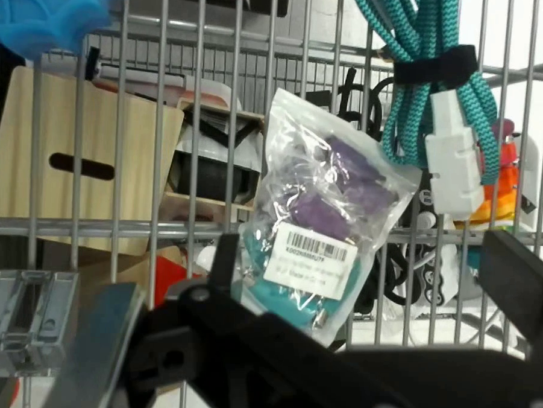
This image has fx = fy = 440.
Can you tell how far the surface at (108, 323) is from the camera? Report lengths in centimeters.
The surface at (108, 323) sits about 10.2 cm away.

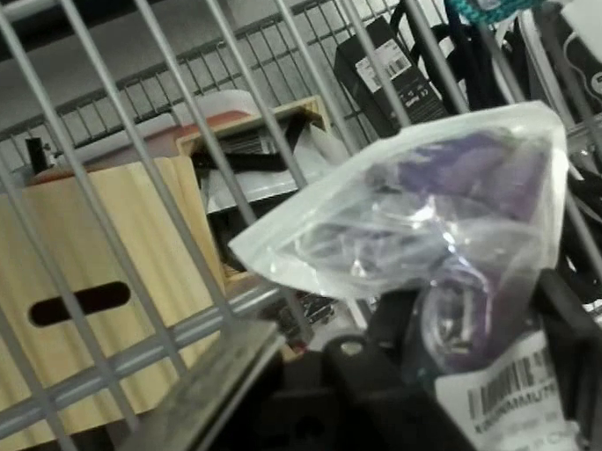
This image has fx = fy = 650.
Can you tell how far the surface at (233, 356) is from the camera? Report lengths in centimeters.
The surface at (233, 356) sits about 11.9 cm away.

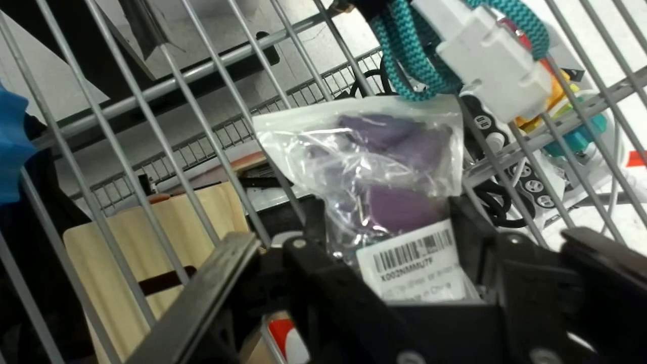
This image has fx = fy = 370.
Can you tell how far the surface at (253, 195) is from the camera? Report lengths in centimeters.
The surface at (253, 195) sits about 56.0 cm away.

